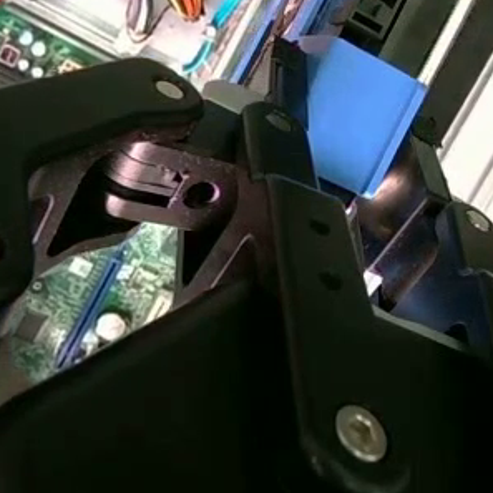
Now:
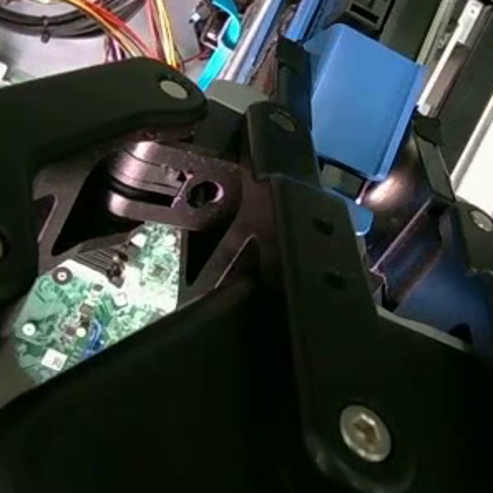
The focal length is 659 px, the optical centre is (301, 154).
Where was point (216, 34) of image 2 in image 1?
out of view
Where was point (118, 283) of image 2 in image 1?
hidden
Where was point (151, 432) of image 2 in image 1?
on the gripper
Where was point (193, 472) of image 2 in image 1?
on the gripper
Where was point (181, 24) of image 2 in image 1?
out of view
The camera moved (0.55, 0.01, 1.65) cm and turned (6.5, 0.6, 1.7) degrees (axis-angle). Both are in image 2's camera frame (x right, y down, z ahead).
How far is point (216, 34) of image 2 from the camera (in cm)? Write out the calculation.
Same point in image 1: out of view, so can't triangulate
Estimated depth: about 38.6 cm
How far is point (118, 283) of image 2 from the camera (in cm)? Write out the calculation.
Same point in image 1: hidden, so can't triangulate
Estimated depth: about 41.5 cm
